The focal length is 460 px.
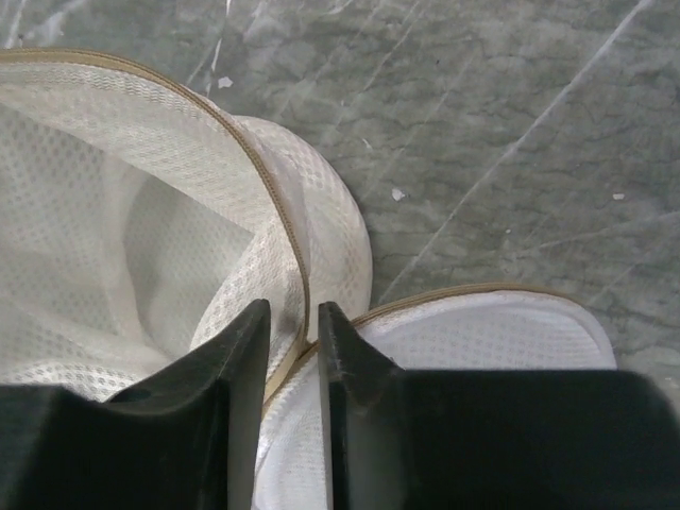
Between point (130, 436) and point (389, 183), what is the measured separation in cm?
20.2

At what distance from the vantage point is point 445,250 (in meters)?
0.232

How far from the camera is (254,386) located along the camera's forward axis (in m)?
0.125

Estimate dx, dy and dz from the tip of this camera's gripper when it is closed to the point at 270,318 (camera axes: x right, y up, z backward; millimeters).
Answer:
(-7, -2, 6)

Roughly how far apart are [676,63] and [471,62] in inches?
3.27

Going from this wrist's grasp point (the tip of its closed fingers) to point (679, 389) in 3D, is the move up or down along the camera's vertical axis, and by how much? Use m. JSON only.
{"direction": "down", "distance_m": 0.043}

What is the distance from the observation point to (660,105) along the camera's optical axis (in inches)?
8.05

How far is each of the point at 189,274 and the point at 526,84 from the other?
0.201 m

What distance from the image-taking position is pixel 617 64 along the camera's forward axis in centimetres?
20.6

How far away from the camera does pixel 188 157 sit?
6.10 inches

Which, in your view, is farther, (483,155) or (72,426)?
(483,155)

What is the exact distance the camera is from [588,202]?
0.215 meters

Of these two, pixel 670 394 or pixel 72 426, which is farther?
pixel 670 394

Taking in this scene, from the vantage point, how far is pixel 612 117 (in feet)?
0.685

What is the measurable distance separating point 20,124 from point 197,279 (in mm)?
129

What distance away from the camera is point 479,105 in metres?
0.220

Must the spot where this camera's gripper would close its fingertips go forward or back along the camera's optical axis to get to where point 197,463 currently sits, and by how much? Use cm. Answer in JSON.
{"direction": "back", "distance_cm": 8.3}

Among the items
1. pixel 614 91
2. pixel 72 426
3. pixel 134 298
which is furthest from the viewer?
pixel 134 298

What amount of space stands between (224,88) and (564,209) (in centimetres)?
18.3

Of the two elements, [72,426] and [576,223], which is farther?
[576,223]

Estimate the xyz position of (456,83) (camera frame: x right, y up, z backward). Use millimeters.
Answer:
(55, 81, -221)

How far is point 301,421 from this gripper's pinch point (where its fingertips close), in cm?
3.4

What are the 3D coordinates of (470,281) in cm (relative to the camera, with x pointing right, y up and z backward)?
(6.4, -1.3, -23.1)

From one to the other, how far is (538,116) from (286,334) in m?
0.157

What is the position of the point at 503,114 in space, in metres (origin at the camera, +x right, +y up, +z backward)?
(0.076, 0.066, -0.218)

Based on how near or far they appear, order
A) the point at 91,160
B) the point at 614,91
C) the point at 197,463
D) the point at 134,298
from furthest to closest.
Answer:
the point at 134,298 → the point at 614,91 → the point at 91,160 → the point at 197,463

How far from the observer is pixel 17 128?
155 mm
